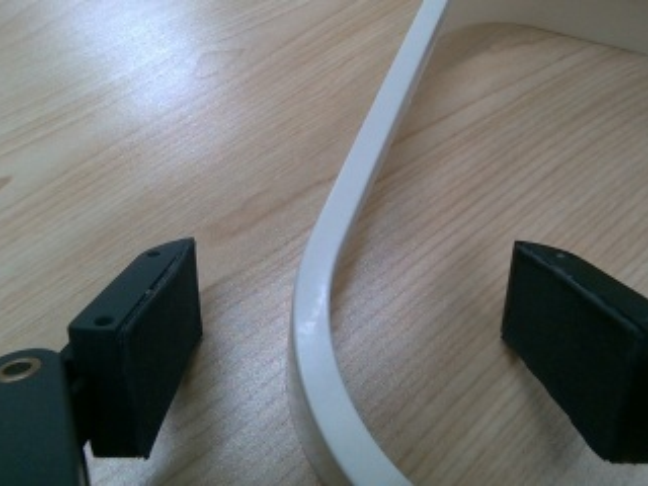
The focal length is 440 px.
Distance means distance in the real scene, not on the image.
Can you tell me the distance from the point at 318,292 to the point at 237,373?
0.040m

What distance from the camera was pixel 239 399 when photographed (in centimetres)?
9.7

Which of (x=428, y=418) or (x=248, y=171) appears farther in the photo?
(x=248, y=171)

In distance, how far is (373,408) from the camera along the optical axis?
9.7cm

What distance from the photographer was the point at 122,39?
0.155 metres

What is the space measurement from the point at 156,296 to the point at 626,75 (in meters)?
0.168

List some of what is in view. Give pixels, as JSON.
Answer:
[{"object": "white band", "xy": [361, 173]}]

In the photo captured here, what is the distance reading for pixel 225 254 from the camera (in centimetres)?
11.4

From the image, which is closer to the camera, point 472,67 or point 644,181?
point 644,181

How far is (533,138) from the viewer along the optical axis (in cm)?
13.7

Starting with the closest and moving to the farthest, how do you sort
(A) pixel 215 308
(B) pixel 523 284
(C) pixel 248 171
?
(B) pixel 523 284 < (A) pixel 215 308 < (C) pixel 248 171

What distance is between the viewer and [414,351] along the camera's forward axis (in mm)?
103

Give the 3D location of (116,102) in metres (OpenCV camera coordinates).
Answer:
(-0.067, -0.045, 0.139)

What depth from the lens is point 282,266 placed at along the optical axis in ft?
0.371

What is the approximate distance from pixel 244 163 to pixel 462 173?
0.064 meters

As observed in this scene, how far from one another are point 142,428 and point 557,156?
131mm

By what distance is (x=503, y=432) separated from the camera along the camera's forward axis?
95mm

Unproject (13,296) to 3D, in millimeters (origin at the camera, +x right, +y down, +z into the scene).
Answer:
(-77, 13, 106)
